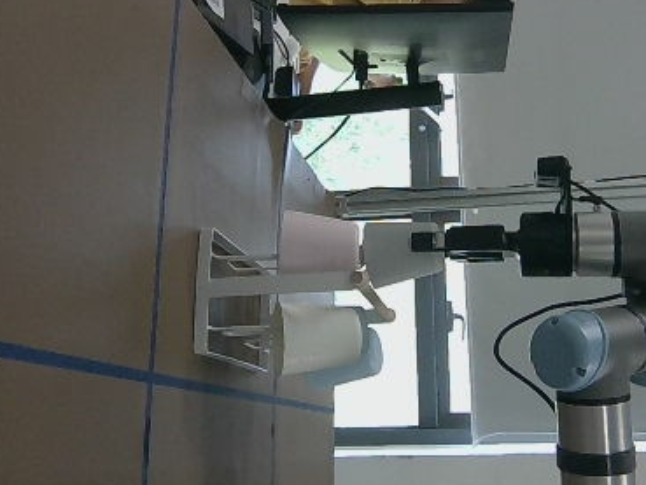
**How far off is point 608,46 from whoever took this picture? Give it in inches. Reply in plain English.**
Point 608,46 lies at roughly 109 inches from the camera.

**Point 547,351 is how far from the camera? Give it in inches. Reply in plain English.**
As far as I can tell, point 547,351 is 31 inches from the camera.

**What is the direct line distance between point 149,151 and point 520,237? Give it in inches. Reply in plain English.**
From point 149,151 to point 520,237 it is 16 inches.

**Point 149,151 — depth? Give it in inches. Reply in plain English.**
Point 149,151 appears at a camera distance of 30 inches.

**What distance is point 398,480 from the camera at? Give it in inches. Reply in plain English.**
From where the picture was taken, point 398,480 is about 97 inches away.

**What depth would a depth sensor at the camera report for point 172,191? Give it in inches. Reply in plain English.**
Point 172,191 lies at roughly 32 inches from the camera.

